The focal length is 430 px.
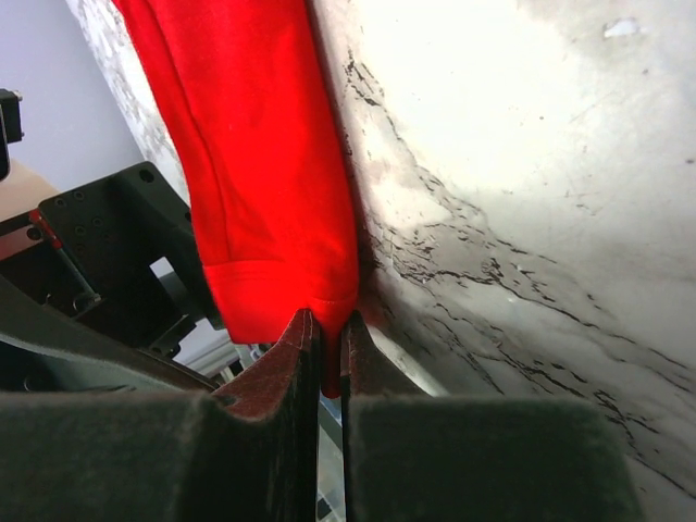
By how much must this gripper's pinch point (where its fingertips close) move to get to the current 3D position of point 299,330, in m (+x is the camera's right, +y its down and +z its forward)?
(-0.009, -0.001, -0.030)

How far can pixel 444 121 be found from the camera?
3.03 inches

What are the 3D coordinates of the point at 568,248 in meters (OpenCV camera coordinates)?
(0.034, -0.002, 0.067)

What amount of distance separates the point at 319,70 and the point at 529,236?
0.064 meters

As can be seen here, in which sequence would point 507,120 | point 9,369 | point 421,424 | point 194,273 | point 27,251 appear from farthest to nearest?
point 194,273 > point 27,251 > point 9,369 > point 507,120 > point 421,424

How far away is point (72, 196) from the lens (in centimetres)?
20.4

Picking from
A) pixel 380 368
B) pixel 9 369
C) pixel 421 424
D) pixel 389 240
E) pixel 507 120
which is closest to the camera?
pixel 421 424

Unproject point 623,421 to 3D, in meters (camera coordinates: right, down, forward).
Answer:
(0.048, 0.028, 0.074)

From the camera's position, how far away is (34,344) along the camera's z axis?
5.85 inches

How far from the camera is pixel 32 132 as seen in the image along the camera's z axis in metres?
0.586

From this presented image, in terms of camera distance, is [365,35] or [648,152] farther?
[365,35]

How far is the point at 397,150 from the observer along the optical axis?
0.093m

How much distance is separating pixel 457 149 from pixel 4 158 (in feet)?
0.718

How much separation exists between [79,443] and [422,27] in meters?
0.073

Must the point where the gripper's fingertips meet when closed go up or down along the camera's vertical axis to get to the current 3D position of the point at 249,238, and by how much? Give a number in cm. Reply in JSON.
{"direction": "up", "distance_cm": 2.9}

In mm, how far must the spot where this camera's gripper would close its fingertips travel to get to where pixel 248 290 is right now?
38

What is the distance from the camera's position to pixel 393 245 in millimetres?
115

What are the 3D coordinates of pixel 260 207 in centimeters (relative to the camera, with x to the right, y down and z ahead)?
(-3.1, -1.9, 14.5)

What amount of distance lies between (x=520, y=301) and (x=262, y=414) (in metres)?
0.052

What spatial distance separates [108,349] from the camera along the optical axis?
15.4 centimetres

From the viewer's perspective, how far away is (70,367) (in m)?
0.164

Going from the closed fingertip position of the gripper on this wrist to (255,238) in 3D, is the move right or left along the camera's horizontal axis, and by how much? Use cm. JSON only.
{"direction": "left", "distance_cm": 2.9}

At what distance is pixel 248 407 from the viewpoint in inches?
2.66

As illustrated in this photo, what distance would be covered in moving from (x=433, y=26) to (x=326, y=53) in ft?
0.121

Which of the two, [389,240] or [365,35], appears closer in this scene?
[365,35]
